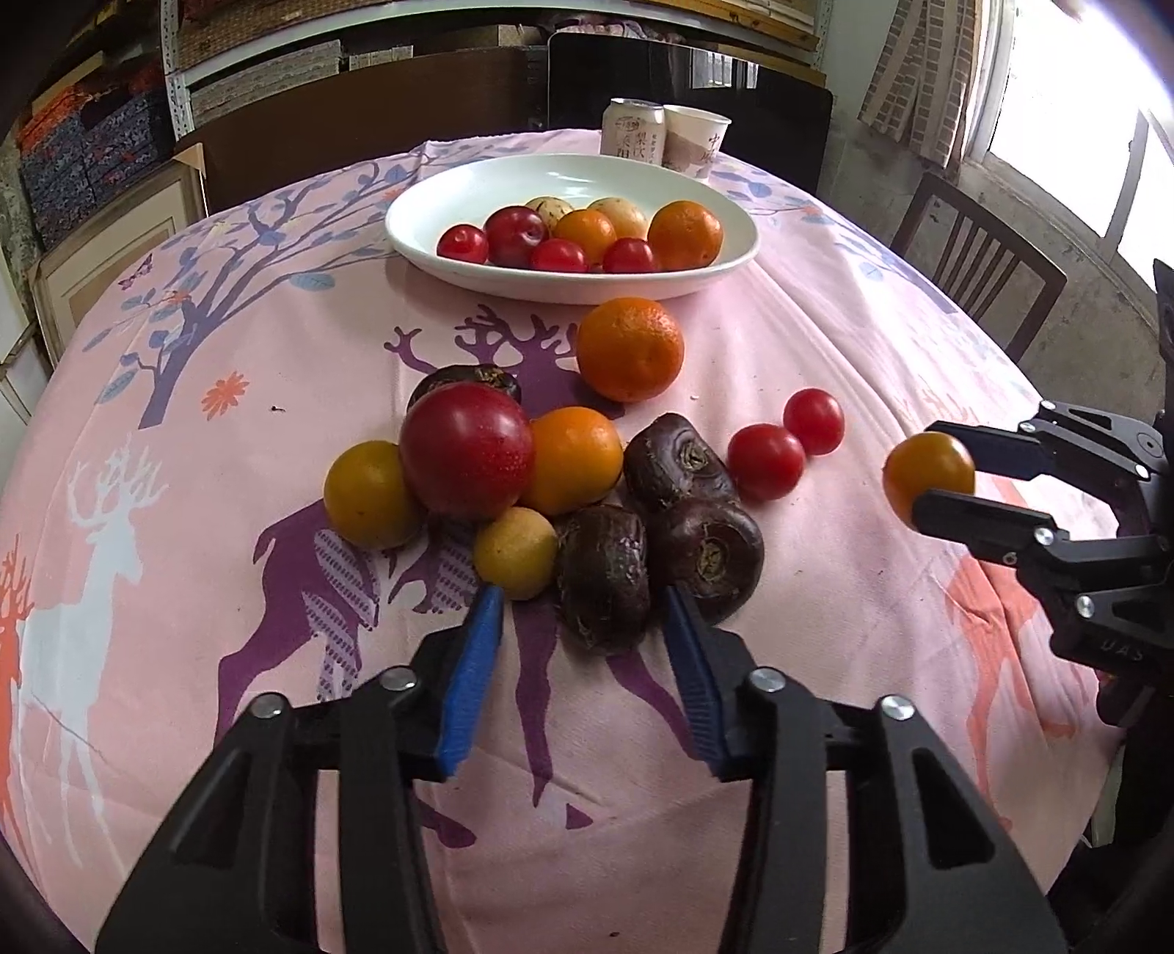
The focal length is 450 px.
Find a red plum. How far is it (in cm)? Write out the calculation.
Pixel: (467, 450)
Edges: (467, 381), (467, 519)
Size in pixels = 519 - 381 = 138 px
Physical size: about 3.9 cm
Distance = focal length * physical size / size in pixels = 450 * 3.9 / 138 = 12.7 cm
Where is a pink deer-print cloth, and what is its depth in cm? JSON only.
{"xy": [221, 411], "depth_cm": 17.8}
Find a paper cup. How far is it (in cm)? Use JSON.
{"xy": [695, 141], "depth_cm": 34.7}
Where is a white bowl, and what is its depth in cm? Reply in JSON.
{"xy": [441, 202], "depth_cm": 28.5}
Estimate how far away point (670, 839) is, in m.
0.099
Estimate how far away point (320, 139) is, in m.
0.688
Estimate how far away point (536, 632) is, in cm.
13.8
